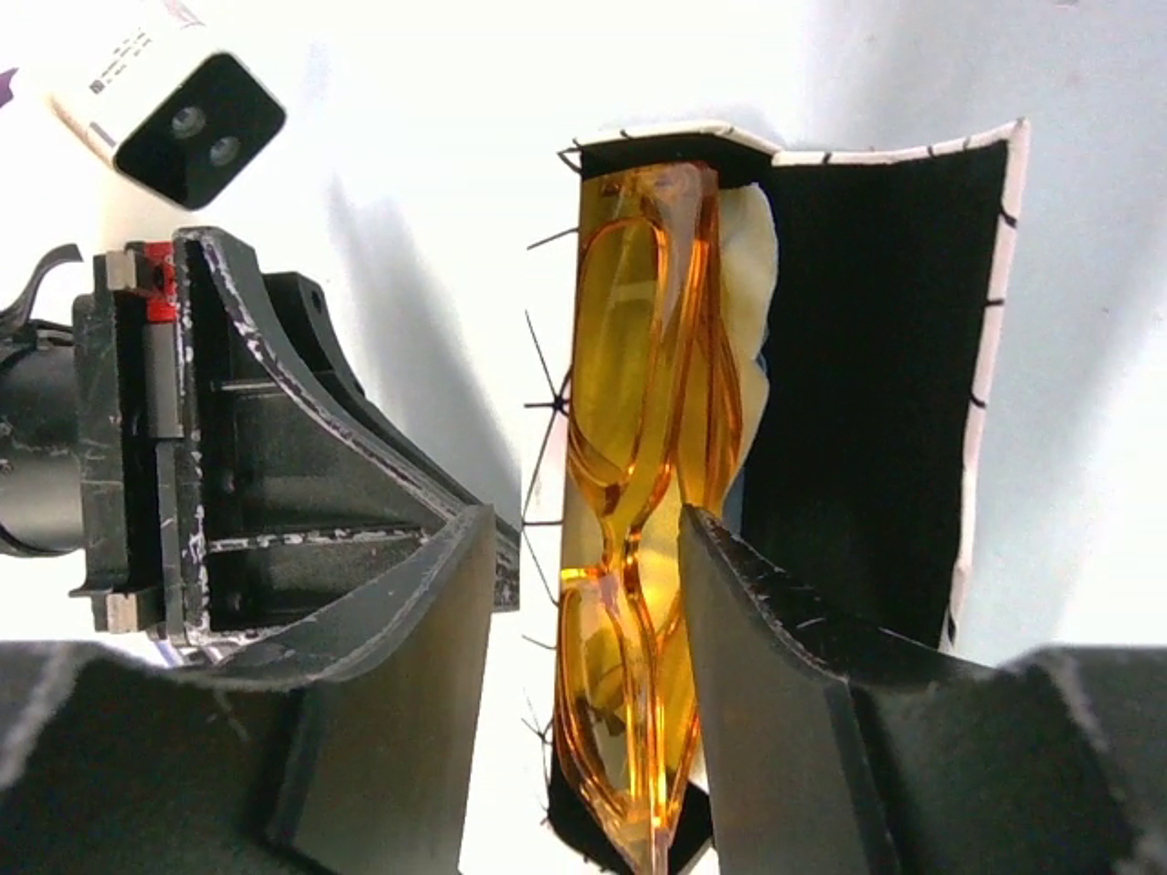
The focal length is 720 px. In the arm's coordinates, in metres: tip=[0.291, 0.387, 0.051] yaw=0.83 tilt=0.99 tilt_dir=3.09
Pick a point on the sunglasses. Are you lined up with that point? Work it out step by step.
Sunglasses: at (639, 547)
Spot straight below the gripper: (598, 519)
Gap right in the image ≈ 0.007 m
Gap up in the image ≈ -0.006 m
Image right, in the arm's axes = (cos(yaw), sin(yaw)) = (cos(0.83), sin(0.83)) = (0.675, 0.738)
Image up, in the arm's axes = (-sin(yaw), cos(yaw)) = (-0.738, 0.675)
Move = gap right × image right + gap up × image up = 0.007 × (0.675, 0.738) + (-0.006) × (-0.738, 0.675) = (0.009, 0.001) m
Goal = tip + move = (0.291, 0.387) + (0.009, 0.001) = (0.300, 0.388) m
Length of the move = √(0.009² + 0.001²) = 0.009 m
Lined up (within 0.02 m)? 0.009 < 0.02, so yes
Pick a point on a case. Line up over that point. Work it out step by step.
Case: at (876, 365)
Spot straight below the gripper: (598, 519)
Gap right in the image ≈ 0.053 m
Gap up in the image ≈ 0.034 m
Image right, in the arm's axes = (cos(yaw), sin(yaw)) = (cos(0.83), sin(0.83)) = (0.675, 0.738)
Image up, in the arm's axes = (-sin(yaw), cos(yaw)) = (-0.738, 0.675)
Move = gap right × image right + gap up × image up = 0.053 × (0.675, 0.738) + 0.034 × (-0.738, 0.675) = (0.011, 0.062) m
Goal = tip + move = (0.291, 0.387) + (0.011, 0.062) = (0.302, 0.449) m
Length of the move = √(0.011² + 0.062²) = 0.063 m
Lined up before moving (within 0.02 m)? 0.063 ≥ 0.02, so no
